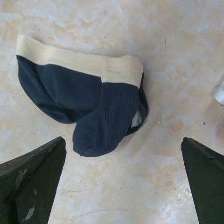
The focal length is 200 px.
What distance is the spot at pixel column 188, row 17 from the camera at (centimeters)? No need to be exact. about 29 centimeters
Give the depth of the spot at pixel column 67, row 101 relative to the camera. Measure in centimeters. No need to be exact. about 27 centimeters
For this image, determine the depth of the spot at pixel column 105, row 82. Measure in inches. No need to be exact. about 10 inches
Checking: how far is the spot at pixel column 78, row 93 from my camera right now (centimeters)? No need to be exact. about 27 centimeters
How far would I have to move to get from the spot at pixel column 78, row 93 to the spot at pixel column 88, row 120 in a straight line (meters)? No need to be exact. about 0.04 meters
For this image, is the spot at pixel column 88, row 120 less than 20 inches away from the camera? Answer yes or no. yes
